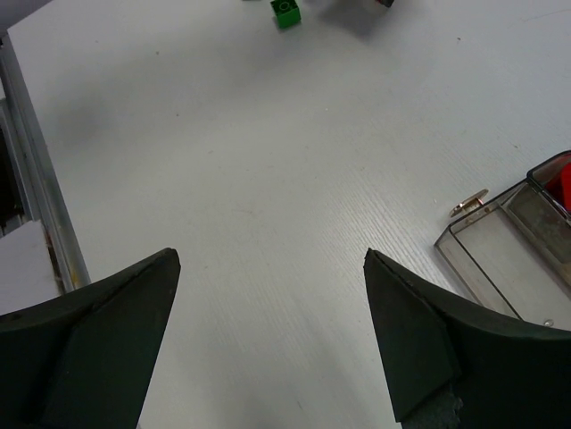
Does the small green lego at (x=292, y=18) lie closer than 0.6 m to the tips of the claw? yes
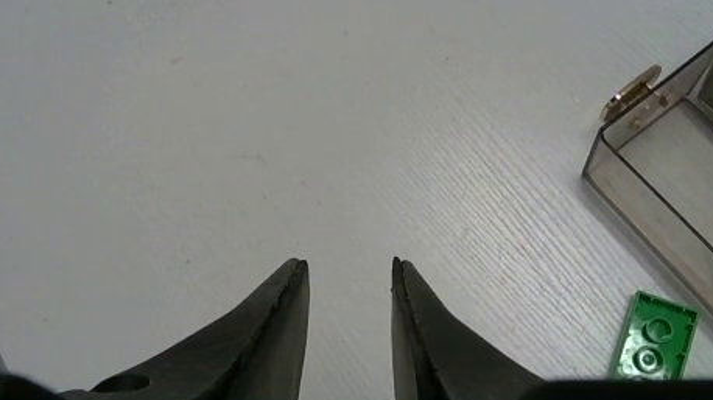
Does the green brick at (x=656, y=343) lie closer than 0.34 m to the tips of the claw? yes
